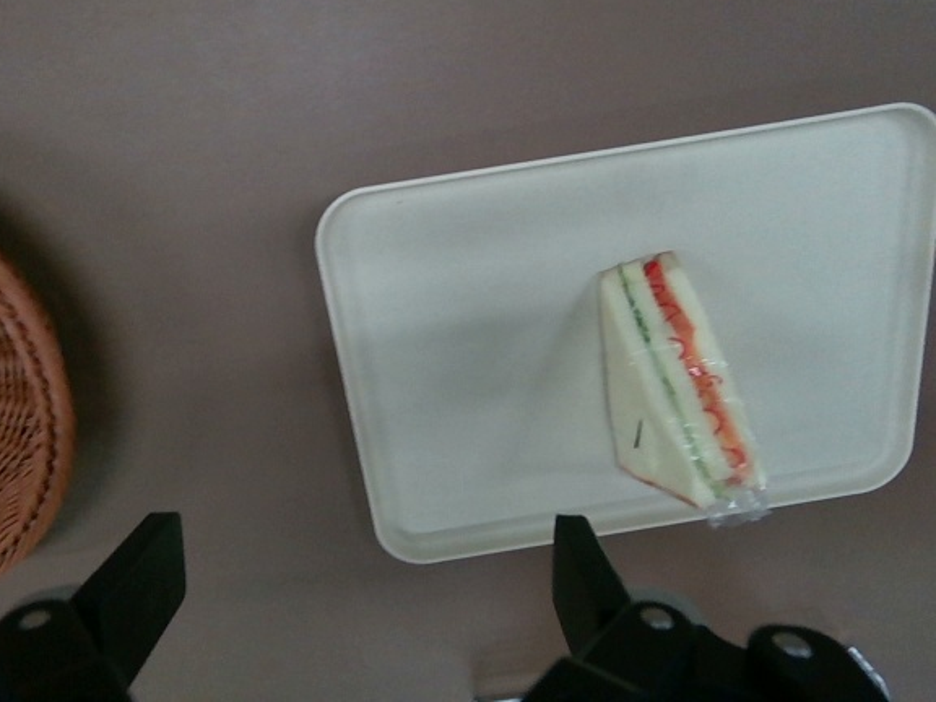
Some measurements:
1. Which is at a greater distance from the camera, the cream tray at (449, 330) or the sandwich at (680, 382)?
The cream tray, by depth.
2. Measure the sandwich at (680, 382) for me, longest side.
Around 14.9cm long.
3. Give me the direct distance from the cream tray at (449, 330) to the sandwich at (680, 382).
I get 13.9cm.
